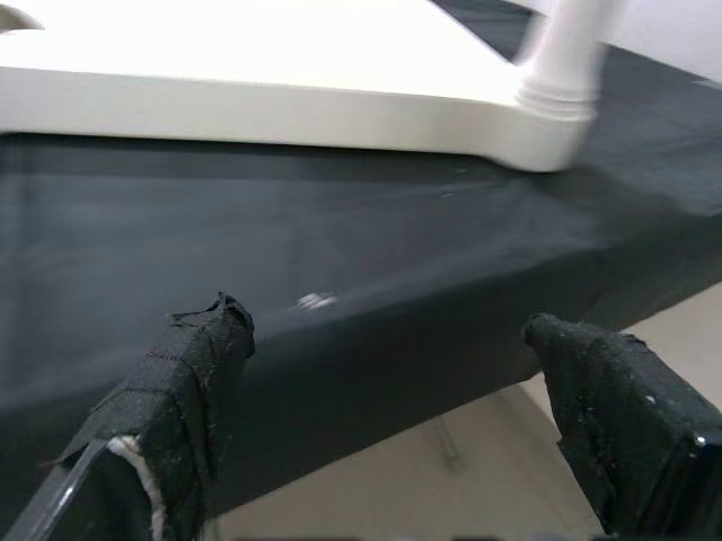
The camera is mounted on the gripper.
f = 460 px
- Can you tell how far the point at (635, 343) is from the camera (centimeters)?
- 8.3 centimeters
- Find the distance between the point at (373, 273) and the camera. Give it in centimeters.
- 21.2 centimeters
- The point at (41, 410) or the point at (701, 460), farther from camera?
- The point at (41, 410)
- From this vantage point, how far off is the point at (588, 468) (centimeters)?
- 8.2 centimeters
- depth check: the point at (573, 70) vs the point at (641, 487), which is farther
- The point at (573, 70)
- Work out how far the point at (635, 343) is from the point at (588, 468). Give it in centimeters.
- 2.4 centimeters
